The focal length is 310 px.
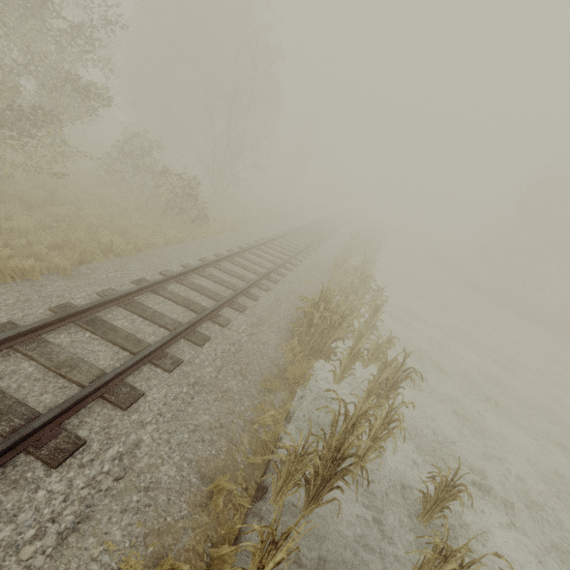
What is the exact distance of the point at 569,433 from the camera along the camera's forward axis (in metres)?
10.5

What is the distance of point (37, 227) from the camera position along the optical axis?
9.38 meters

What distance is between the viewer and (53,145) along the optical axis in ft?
32.5

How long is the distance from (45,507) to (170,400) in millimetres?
1864

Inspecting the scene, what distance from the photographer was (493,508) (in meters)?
6.09

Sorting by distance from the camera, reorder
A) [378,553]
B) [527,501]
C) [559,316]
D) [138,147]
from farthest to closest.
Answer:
[559,316] → [138,147] → [527,501] → [378,553]

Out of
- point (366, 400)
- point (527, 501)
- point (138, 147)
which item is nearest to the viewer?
point (366, 400)

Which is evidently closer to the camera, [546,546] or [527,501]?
[546,546]

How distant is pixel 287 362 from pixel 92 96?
1119cm

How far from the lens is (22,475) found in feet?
10.5

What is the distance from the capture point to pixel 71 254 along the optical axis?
7643 mm

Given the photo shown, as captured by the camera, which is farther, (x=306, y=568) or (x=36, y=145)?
(x=36, y=145)

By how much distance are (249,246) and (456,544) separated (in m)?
10.8

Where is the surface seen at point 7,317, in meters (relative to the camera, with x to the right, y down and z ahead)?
(-4.43, 0.53, 5.07)

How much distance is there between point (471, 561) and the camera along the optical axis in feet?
11.8

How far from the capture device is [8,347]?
4.48m

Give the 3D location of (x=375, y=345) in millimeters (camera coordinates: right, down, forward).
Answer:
(2640, 1763, 8932)

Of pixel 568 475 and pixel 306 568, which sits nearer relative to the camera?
pixel 306 568

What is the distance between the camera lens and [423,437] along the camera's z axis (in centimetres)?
734

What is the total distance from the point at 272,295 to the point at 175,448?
596 centimetres

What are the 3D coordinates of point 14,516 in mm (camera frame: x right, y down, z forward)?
(-2492, 2136, 2879)

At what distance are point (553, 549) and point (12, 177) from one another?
58.7 feet

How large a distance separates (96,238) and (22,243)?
2.10 metres
